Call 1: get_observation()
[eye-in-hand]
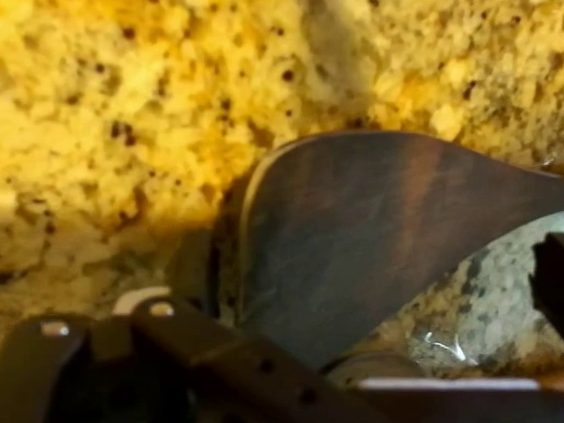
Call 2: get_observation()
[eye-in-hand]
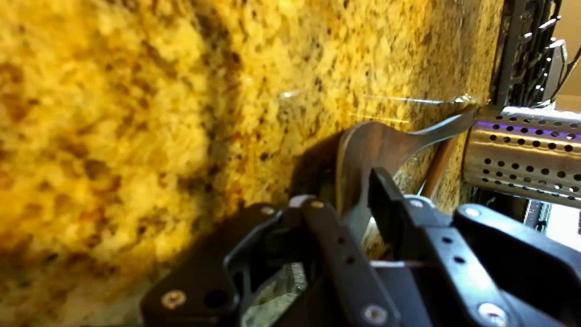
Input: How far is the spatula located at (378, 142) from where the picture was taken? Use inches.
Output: 7.7
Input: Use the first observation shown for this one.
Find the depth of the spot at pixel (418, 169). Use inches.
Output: 7.5
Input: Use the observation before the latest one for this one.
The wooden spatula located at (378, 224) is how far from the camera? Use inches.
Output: 7.5
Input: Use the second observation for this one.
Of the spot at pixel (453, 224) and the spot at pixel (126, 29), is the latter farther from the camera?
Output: no
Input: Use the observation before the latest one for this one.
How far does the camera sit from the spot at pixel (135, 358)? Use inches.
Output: 4.5
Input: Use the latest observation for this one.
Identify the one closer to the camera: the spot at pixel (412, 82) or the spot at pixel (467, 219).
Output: spot at pixel (467, 219)
